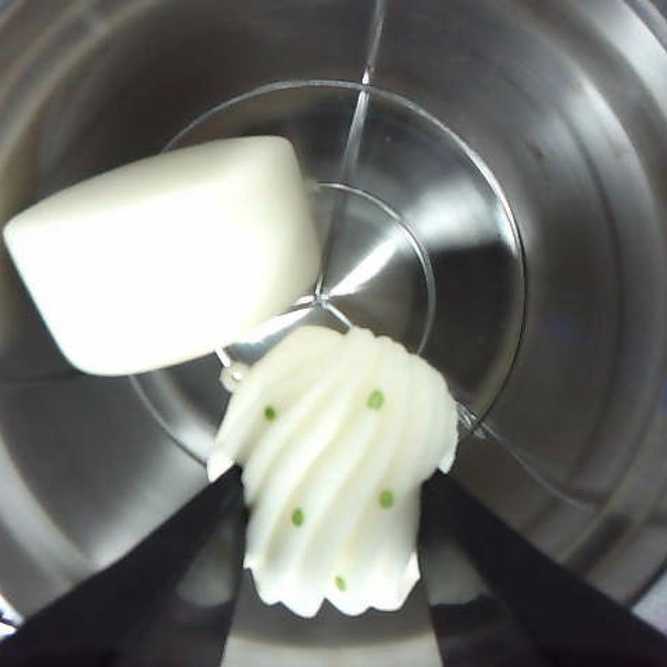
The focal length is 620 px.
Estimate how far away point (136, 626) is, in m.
0.071
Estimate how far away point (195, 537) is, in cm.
9.1
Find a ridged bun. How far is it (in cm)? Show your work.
Pixel: (338, 474)
Endpoints: (287, 609), (368, 330)
Span in the image = √((368 − 287)² + (609 − 330)²) = 291 px
Actual span ≈ 5.0 cm
Depth = focal length × actual span / span in the image = 620 × 5.0 / 291 = 10.7 cm
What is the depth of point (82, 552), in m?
0.138
